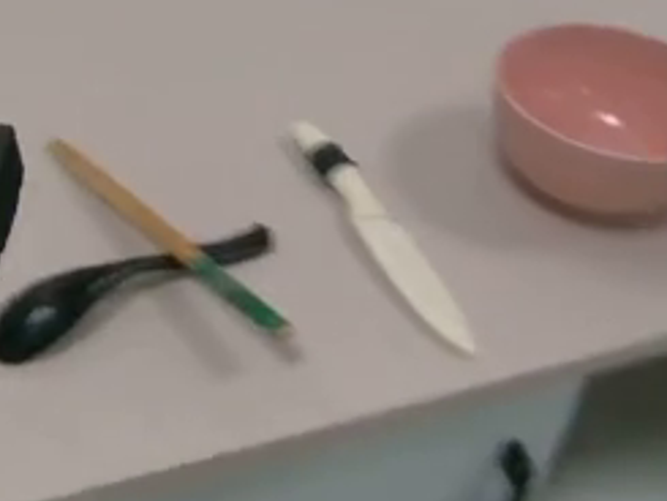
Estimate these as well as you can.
Estimate the camera's range to the knife at pixel (387, 243). 52.4 cm
What's the distance to pixel (314, 428) from the camera position? 43.7 cm
Which has more distance from the camera: pixel (93, 118) or pixel (657, 412)? pixel (657, 412)
Checking: how far is the bowl at pixel (611, 112) from my camera right now? 61.4 cm
Does pixel (426, 456) sit beyond the 23 cm mark from the camera? yes
Which is closer: pixel (545, 257), pixel (42, 393)? pixel (42, 393)
